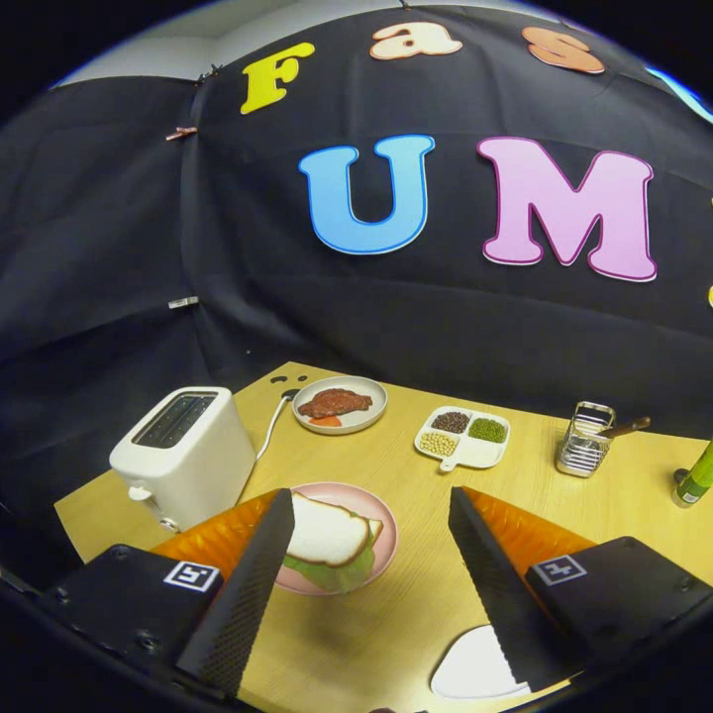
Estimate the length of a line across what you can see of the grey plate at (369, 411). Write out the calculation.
Actual span ~ 19.6 cm
Opposite edges: (292, 409), (386, 402)
Span in the image = sqrt((386 - 292)**2 + (409 - 402)**2) = 94 px
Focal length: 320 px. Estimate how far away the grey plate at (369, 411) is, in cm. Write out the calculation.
Depth = focal length * actual span / span in the image = 320 * 19.6 / 94 = 66.7 cm
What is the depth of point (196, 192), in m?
0.787
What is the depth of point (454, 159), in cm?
46.8
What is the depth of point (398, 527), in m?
0.390
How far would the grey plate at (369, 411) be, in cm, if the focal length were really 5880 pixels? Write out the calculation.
Depth = focal length * actual span / span in the image = 5880 * 19.6 / 94 = 1226.0 cm
